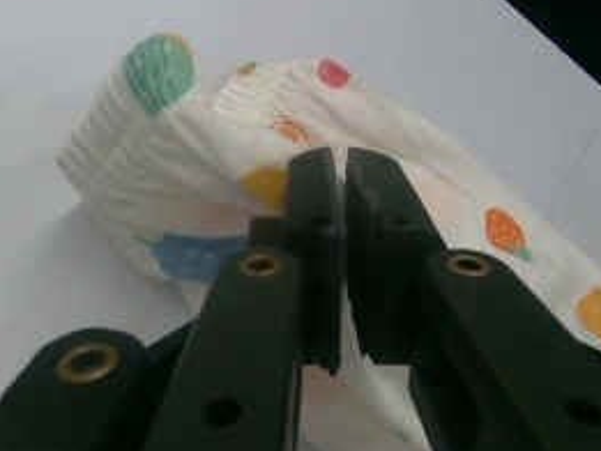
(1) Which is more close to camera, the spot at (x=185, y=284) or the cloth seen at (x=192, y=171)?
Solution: The cloth seen at (x=192, y=171).
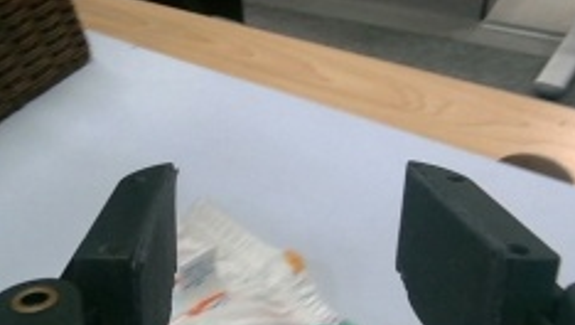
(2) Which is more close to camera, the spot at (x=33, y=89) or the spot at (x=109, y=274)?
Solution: The spot at (x=109, y=274).
